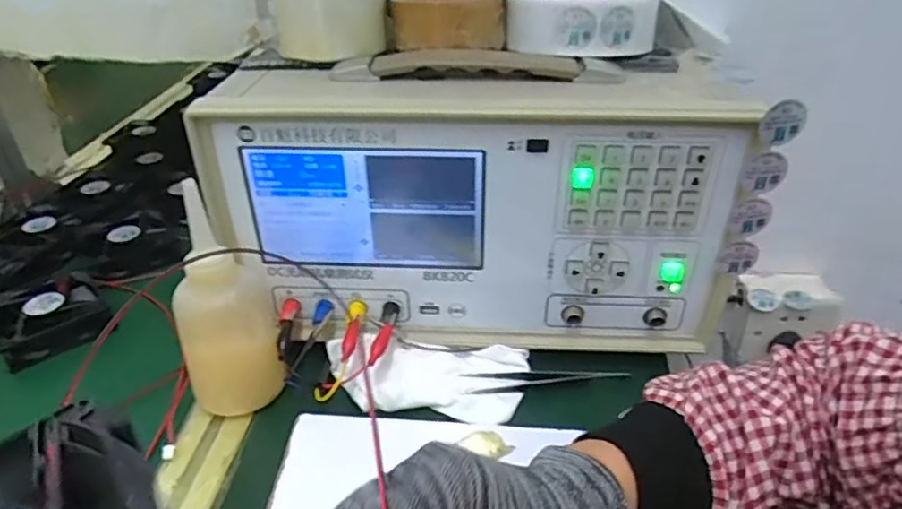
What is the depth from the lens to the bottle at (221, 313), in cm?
39.3
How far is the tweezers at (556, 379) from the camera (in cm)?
42.7
